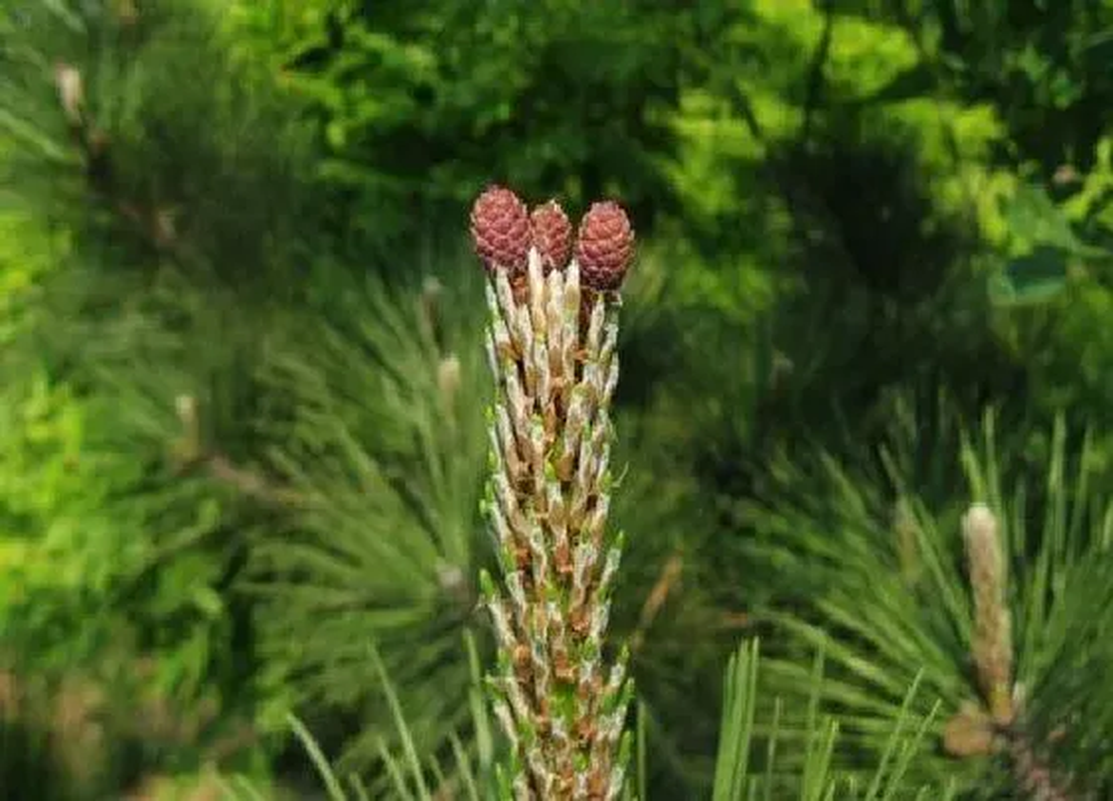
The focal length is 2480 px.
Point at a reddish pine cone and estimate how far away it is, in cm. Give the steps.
Pixel: (605, 245)
Endpoints: (603, 291), (607, 201)
Size in the image = √((607 - 603)² + (291 - 201)²) = 90 px
Actual size ≈ 1.4 cm
Depth = focal length × actual size / size in the image = 2480 × 1.4 / 90 = 38.6 cm
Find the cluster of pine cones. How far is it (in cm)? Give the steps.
Pixel: (553, 237)
Endpoints: (472, 223), (633, 253)
Size in the image = √((633 - 472)² + (253 - 223)²) = 164 px
Actual size ≈ 2.5 cm
Depth = focal length × actual size / size in the image = 2480 × 2.5 / 164 = 37.8 cm
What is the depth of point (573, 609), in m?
0.40
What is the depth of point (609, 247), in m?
0.38
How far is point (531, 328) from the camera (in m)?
0.39
